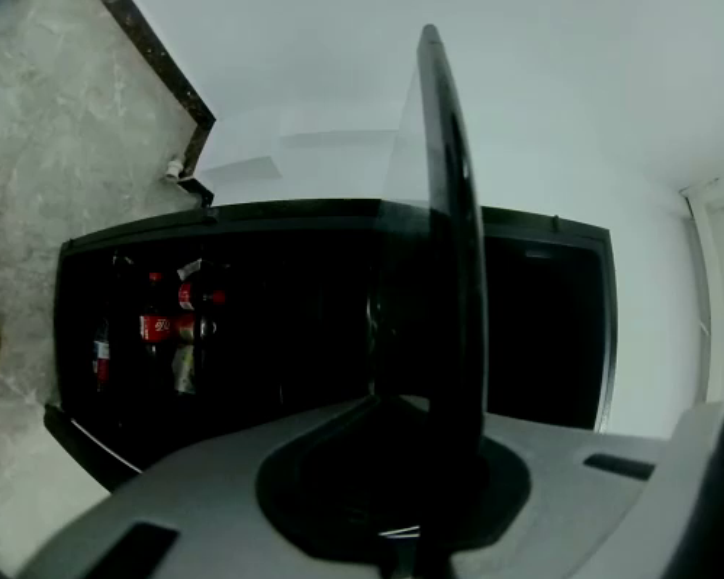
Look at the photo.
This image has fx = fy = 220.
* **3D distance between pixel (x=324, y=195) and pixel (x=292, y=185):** 4.7 inches
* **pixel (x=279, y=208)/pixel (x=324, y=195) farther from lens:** pixel (x=324, y=195)
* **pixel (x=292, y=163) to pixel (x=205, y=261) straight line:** 20.8 inches
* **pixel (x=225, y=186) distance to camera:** 28.2 inches
